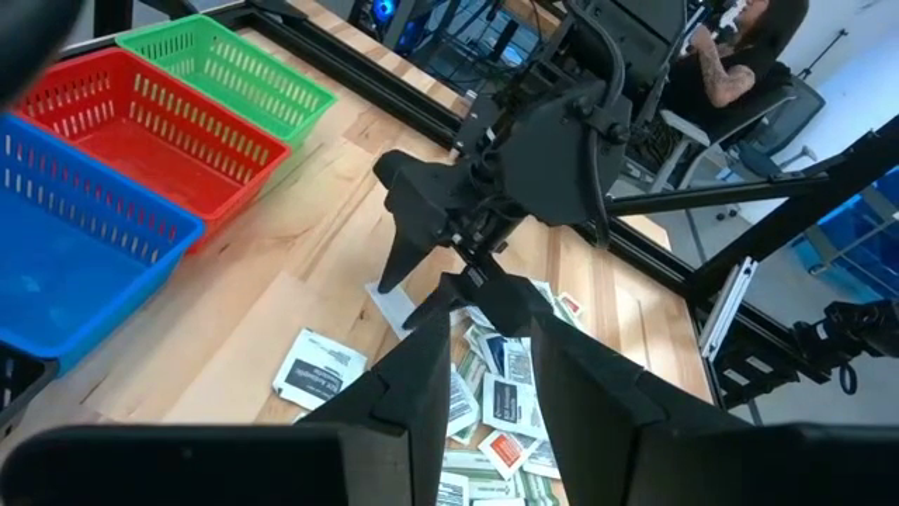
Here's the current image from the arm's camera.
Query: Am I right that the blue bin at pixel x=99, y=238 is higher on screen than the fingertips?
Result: yes
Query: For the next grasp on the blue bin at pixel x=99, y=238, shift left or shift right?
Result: left
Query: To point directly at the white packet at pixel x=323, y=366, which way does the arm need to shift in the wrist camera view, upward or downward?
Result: down
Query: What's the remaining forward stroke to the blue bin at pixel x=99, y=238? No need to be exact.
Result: 189 millimetres
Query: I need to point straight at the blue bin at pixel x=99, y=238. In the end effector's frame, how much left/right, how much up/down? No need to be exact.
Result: left by 247 millimetres / down by 35 millimetres
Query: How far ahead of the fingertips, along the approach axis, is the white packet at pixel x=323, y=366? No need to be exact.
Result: 182 millimetres
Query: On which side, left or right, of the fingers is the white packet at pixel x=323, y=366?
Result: left
